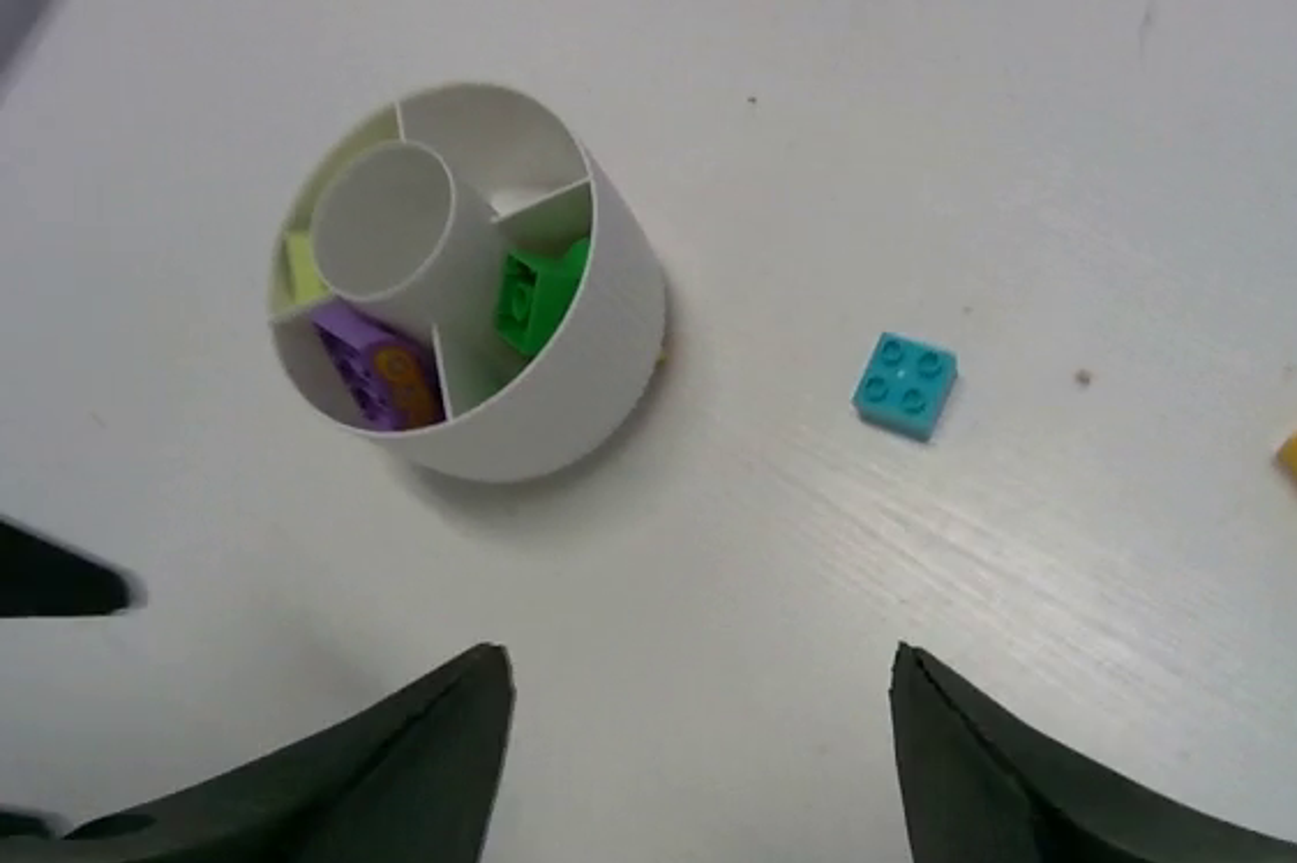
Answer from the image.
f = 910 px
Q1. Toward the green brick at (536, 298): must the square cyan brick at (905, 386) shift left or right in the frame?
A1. left

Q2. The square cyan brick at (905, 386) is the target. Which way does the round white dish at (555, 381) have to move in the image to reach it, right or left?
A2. right

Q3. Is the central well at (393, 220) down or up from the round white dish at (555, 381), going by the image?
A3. up

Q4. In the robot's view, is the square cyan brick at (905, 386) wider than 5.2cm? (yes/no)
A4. no

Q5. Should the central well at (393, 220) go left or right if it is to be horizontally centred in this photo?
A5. right

